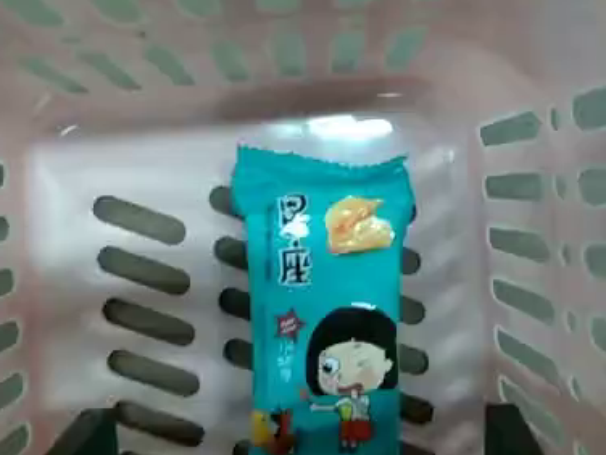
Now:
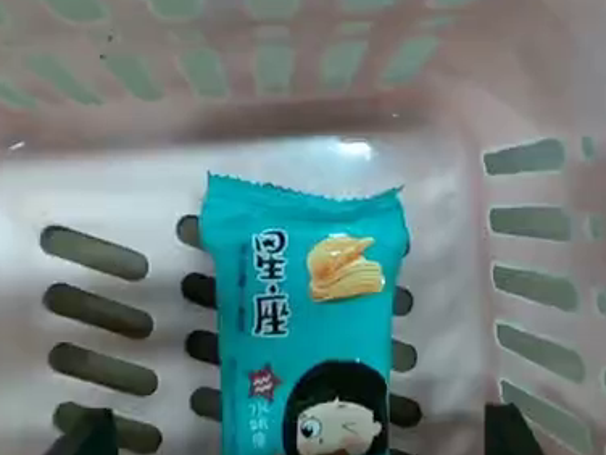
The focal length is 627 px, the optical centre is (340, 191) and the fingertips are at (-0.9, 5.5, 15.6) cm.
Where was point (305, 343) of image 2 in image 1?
[324, 291]
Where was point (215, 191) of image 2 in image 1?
[244, 161]
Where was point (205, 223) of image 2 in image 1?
[235, 189]
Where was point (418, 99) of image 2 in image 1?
[417, 79]
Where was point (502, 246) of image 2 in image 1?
[494, 209]
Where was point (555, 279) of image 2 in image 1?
[532, 236]
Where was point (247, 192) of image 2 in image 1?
[272, 161]
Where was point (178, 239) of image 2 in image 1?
[211, 207]
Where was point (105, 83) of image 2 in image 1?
[146, 71]
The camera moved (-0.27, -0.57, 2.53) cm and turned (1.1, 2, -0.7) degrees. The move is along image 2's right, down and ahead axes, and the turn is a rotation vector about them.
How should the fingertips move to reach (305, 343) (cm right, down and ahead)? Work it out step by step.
Same point in image 1: (324, 291)
Lens distortion: small
Corrected for the turn = (324, 291) rotated by (-1.1, -2, 0.7) degrees = (301, 303)
Disparity in y = 303 - 343 = -40 px
Pixels from centre = 303 - 191 = 112 px
Depth = (focal length * move down - pixels from centre * move ahead) / disparity = (627 * (-0.57) - 112 * 2.53) / (-40) = (-357.39 - 283.36) / (-40) = -640.75 / (-40) = 16.0 cm
Right of the camera = (x - centre x) * depth / focal length = (305 - 340) * 16.0 / 627 = -0.9 cm
Down from the camera = (y - centre y) * depth / focal length = (343 - 191) * 16.0 / 627 = 3.9 cm
From the fingertips = (right, down, depth) - fingertips = (-0.9, 3.9, 16.0) - (-0.9, 5.5, 15.6) = (0.0, -1.6, 0.4) cm
Between the fingers? maybe
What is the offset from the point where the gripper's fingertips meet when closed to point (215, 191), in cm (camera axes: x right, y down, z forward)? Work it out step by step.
Same point in image 1: (244, 161)
Lens distortion: small
Corrected for the turn = (244, 161) rotated by (-1.1, -2, 0.7) degrees = (222, 172)
Disparity in y = 172 - 191 = -19 px
Pixels from centre = 172 - 191 = -19 px
Depth = (focal length * move down - pixels from centre * move ahead) / disparity = (627 * (-0.57) - (-19) * 2.53) / (-19) = (-357.39 - (-48.07)) / (-19) = -309.32 / (-19) = 16.3 cm
Right of the camera = (x - centre x) * depth / focal length = (215 - 340) * 16.3 / 627 = -3.2 cm
Down from the camera = (y - centre y) * depth / focal length = (191 - 191) * 16.3 / 627 = 0.0 cm
From the fingertips = (right, down, depth) - fingertips = (-3.2, 0.0, 16.3) - (-0.9, 5.5, 15.6) = (-2.3, -5.5, 0.7) cm
Between the fingers? no
